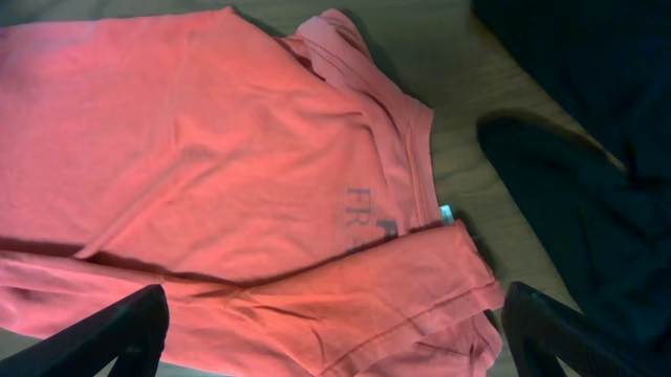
In photo terms, if a rope tied to the small tag located at <446, 211> is pulled rightwards, does the small tag located at <446, 211> move away from the centre or toward the centre? Answer: Away from the centre
If a crop mistakenly cut the black garment located at <600, 223> out of the photo, which half was kept, left or right? Answer: Left
Is the small tag located at <446, 211> most distant from the right or left edge of the photo? Answer: Left
